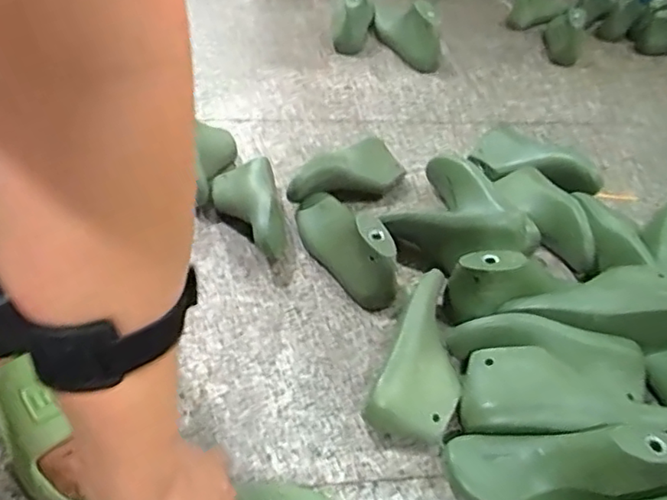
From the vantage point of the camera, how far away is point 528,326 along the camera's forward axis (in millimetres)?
567

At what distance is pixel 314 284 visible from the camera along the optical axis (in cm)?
67.6

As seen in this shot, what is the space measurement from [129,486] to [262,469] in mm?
245

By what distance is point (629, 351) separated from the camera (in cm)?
58.7

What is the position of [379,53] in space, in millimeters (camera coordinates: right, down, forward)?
(87, -368, 1130)

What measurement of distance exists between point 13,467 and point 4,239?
36.7cm

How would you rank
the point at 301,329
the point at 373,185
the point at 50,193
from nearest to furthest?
the point at 50,193
the point at 301,329
the point at 373,185

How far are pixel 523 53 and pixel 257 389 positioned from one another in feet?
2.902

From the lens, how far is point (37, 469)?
0.469 m

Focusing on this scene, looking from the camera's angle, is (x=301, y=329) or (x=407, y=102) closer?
(x=301, y=329)

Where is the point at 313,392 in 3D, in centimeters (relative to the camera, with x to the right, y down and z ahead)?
(-1.8, 13.4, 56.9)

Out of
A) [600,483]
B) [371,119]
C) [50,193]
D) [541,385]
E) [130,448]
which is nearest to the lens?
[50,193]

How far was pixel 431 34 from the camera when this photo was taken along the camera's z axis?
1.057m

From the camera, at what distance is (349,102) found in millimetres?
991

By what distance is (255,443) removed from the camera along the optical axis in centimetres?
52.9

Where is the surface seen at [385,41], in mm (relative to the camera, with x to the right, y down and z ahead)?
(101, -399, 1156)

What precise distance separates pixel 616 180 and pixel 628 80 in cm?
30.3

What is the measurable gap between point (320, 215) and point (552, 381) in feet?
1.068

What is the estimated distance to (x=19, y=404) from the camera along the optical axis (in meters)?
0.479

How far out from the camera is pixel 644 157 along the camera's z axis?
947mm

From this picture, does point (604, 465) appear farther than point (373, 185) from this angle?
No

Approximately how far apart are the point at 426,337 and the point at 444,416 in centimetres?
7.7

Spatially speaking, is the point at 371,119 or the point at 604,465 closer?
the point at 604,465
